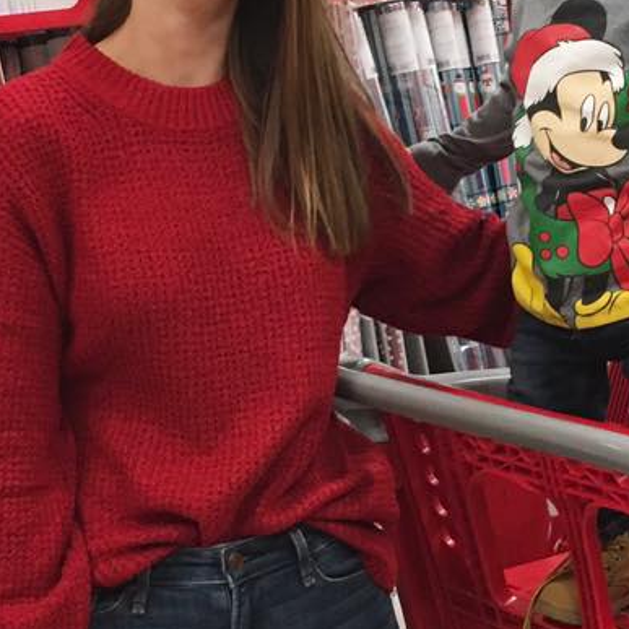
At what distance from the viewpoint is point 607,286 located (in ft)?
5.23

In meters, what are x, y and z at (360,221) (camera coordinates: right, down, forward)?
(0.04, -0.09, 1.45)

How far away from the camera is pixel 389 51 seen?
7.69 ft

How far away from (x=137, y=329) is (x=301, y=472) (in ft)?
0.68

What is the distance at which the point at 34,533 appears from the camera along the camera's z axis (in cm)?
128

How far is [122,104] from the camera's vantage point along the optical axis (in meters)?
1.35

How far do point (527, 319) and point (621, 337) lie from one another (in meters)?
0.12

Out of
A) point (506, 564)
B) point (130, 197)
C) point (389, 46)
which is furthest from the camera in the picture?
point (389, 46)

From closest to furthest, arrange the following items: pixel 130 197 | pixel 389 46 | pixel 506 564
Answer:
1. pixel 130 197
2. pixel 506 564
3. pixel 389 46

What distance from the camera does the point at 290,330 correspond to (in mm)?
1387

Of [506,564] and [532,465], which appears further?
[506,564]

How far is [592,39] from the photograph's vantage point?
5.28ft

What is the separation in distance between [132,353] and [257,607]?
0.81 ft

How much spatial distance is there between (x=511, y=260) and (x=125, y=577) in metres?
0.60

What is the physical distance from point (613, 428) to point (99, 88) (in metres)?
0.52

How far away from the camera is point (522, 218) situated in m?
1.65

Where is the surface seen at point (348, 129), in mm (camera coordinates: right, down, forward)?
(33, -175, 1469)

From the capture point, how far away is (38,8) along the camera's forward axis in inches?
70.1

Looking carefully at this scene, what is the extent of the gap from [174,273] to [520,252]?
465 millimetres

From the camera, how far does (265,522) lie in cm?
137

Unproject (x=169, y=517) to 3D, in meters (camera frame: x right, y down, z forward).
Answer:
(-0.12, 0.17, 1.35)

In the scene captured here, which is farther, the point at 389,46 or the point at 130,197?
the point at 389,46
